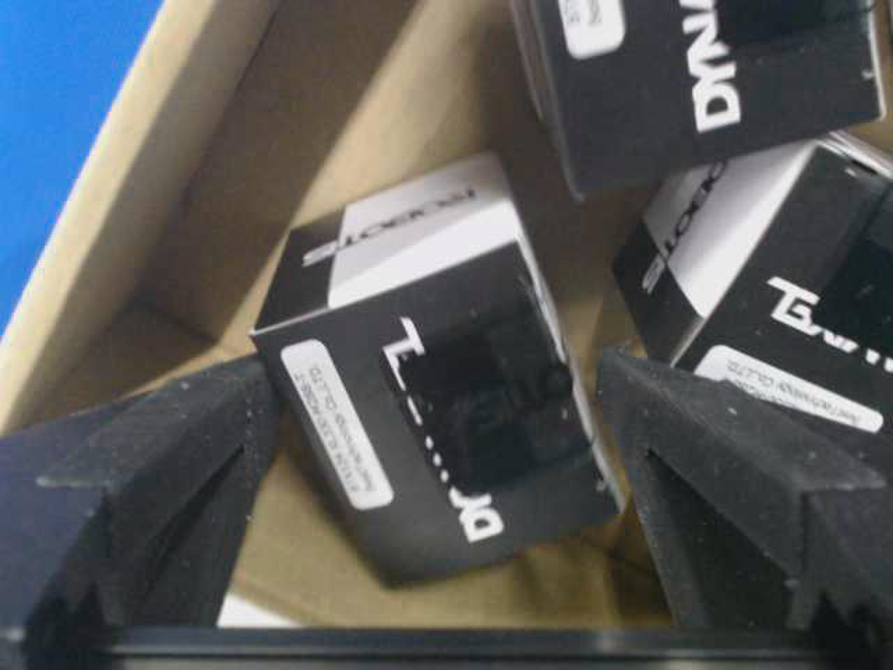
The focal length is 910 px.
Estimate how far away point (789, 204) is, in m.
0.144
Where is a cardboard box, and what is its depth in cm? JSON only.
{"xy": [408, 335], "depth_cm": 15.3}
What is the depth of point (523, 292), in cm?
15.0
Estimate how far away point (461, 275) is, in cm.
14.9
